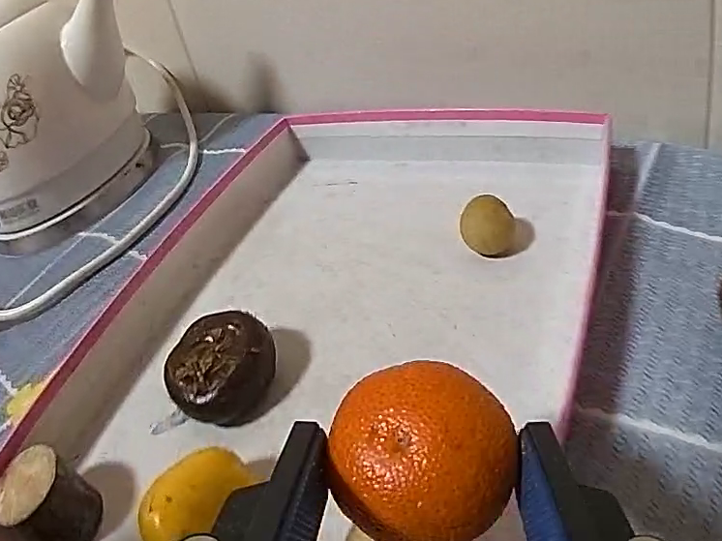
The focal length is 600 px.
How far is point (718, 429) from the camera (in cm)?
16.8
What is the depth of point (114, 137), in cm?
35.9
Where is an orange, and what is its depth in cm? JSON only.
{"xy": [424, 447], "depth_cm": 10.2}
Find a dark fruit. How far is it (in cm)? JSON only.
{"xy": [220, 369], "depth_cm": 19.8}
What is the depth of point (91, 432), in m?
0.213
